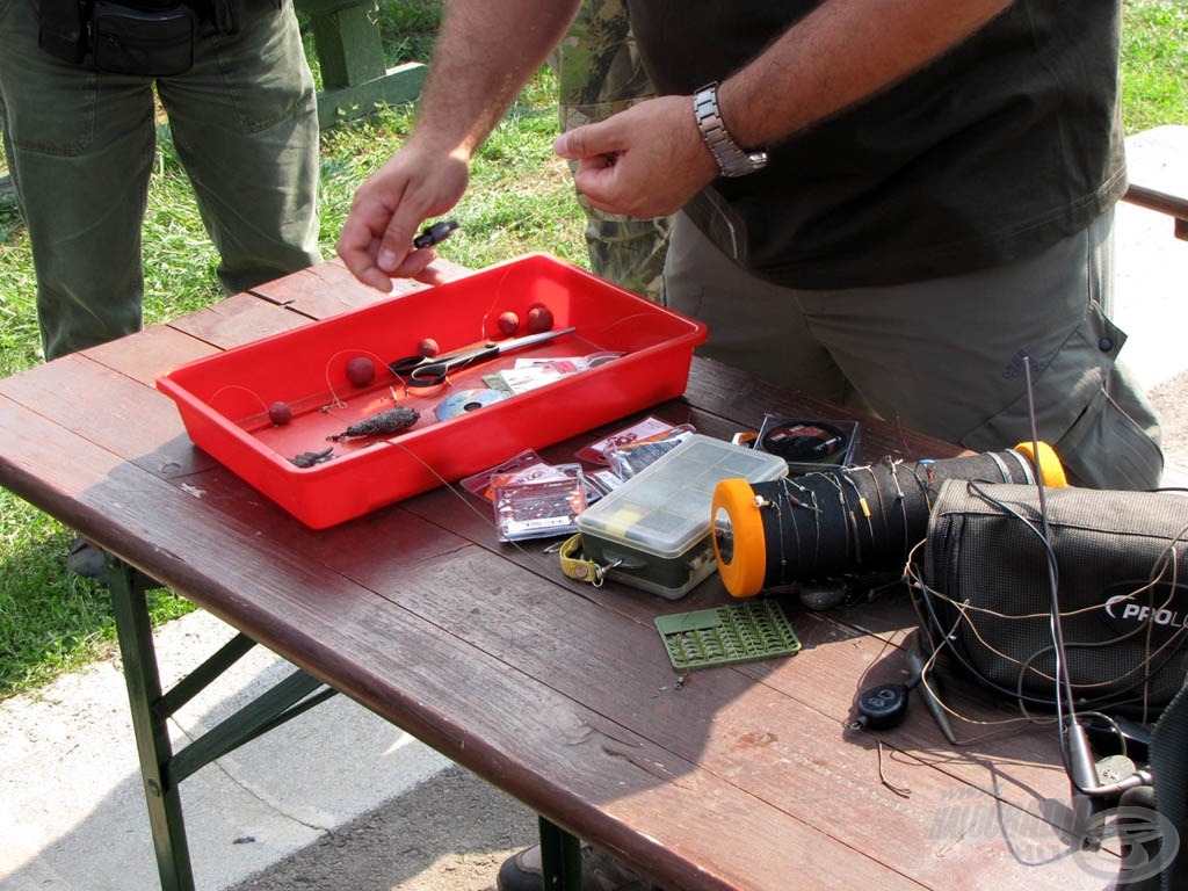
Seen from the camera, the wristwatch located at (723,137) lies at a depth of one hundred forty-two centimetres.
The small packet of swivels located at (540,507) has a depth from the camera of one hundred forty-four centimetres.
The actual length of the wristwatch located at (723,137) is close to six centimetres.
